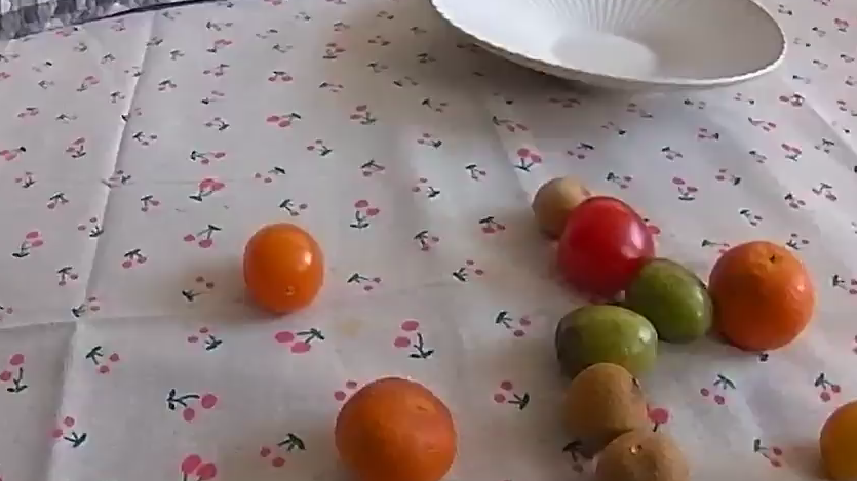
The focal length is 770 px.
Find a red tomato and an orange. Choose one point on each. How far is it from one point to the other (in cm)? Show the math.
Red tomato: pixel (606, 241), depth ≈ 27.7 cm
Orange: pixel (394, 431), depth ≈ 21.8 cm
Difference in the image plane ≈ 10.3 cm
Depth difference = 27.7 - 21.8 = 5.9 cm
Straight-line distance = sqrt(difference in the image plane^2 + depth difference^2) = sqrt(10.3^2 + 5.9^2) = 11.9 cm
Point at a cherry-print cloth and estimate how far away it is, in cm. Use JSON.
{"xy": [12, 315], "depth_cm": 29.5}
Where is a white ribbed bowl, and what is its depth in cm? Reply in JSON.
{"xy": [588, 14], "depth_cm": 45.7}
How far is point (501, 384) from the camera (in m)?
0.261
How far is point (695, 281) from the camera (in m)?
0.261
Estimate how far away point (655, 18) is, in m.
0.446
